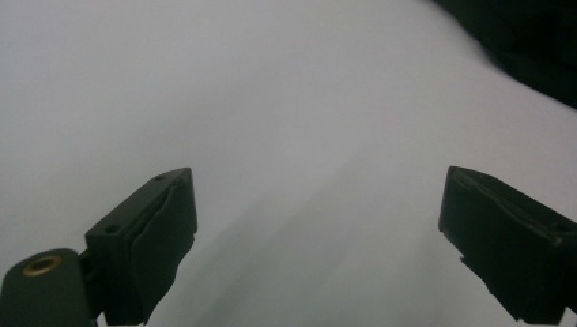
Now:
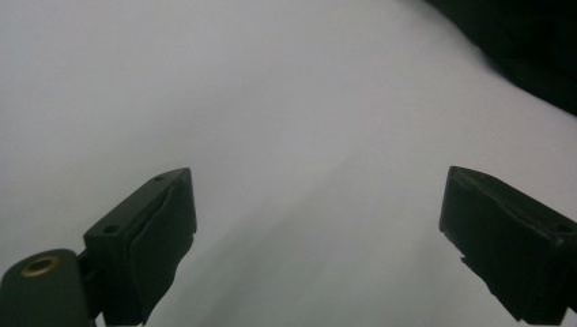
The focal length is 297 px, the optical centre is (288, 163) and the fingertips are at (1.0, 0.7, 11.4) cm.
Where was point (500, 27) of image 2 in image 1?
[500, 20]
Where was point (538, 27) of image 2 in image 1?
[540, 19]
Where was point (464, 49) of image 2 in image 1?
[463, 43]
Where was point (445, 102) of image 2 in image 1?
[444, 100]
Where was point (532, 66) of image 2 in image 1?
[534, 59]
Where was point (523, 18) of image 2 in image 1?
[524, 10]
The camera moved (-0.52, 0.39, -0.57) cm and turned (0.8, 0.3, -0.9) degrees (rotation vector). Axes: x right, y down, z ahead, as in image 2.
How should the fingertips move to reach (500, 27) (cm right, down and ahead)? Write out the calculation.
Same point in image 1: (500, 20)
Lens distortion: small
Without the rotation = (500, 20) rotated by (-0.8, -0.3, 0.9) degrees = (498, 29)
Parallax in x = 498 - 500 = -2 px, too small to triangulate
Depth by eye ≈ 21.2 cm
Right of the camera ≈ 15.3 cm
Down from the camera ≈ -9.8 cm
Offset = (right, down, depth) - fingertips = (15.3, -9.8, 21.2) - (1.0, 0.7, 11.4) = (14.3, -10.5, 9.8) cm
Would the fingertips close on that exact spot? no
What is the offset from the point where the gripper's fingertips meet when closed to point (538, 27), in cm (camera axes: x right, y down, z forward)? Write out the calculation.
Same point in image 1: (540, 19)
Lens distortion: small
Without the rotation = (540, 19) rotated by (-0.8, -0.3, 0.9) degrees = (538, 29)
Parallax in y = 29 - 27 = 2 px, too small to triangulate
Depth by eye ≈ 19.8 cm
Right of the camera ≈ 16.8 cm
Down from the camera ≈ -9.2 cm
Offset = (right, down, depth) - fingertips = (16.8, -9.2, 19.8) - (1.0, 0.7, 11.4) = (15.8, -9.9, 8.4) cm
Would the fingertips close on that exact spot? no
